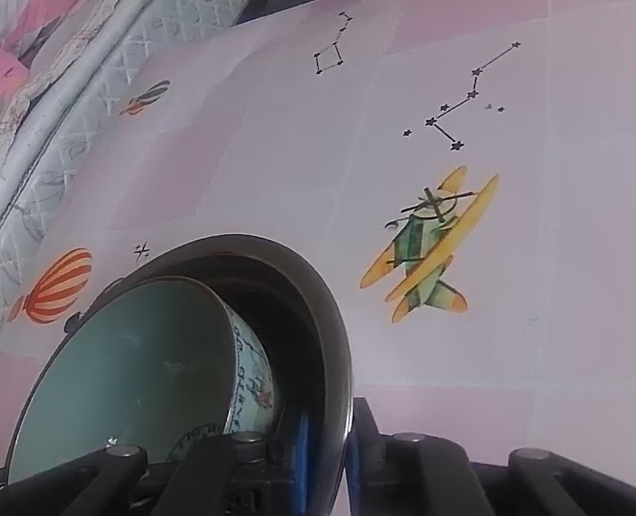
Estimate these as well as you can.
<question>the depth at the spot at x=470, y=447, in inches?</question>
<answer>roughly 6.4 in</answer>
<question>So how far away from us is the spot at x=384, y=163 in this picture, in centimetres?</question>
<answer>roughly 26.3 cm</answer>
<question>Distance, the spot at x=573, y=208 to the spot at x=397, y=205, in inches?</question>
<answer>roughly 3.1 in</answer>
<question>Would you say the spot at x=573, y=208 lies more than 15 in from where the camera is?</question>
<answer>no</answer>
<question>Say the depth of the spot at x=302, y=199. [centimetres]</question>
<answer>roughly 28.1 cm</answer>
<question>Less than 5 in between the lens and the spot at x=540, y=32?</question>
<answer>no</answer>
